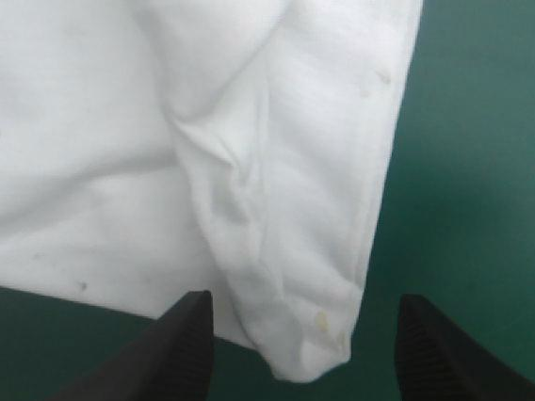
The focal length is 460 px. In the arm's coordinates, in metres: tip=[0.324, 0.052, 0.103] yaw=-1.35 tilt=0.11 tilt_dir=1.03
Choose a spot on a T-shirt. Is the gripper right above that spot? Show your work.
T-shirt: at (300, 340)
Going straight down, the gripper lands at: (308, 294)
Error right in the picture ~ -0.002 m
Error up in the picture ~ -0.013 m
Picture right, in the arm's axes = (cos(yaw), sin(yaw)) = (cos(-1.35), sin(-1.35)) = (0.219, -0.976)
Picture up, in the arm's axes = (-sin(yaw), cos(yaw)) = (0.976, 0.219)
Move = error right * picture right + error up * picture up = -0.002 * (0.219, -0.976) + (-0.013) * (0.976, 0.219) = (-0.013, -0.001) m
Goal = tip + move = (0.324, 0.052) + (-0.013, -0.001) = (0.311, 0.051) m
Length of the move = sqrt((-0.013)**2 + (-0.001)**2) = 0.013 m
Lined up (within 0.02 m)? 0.013 < 0.02, so yes
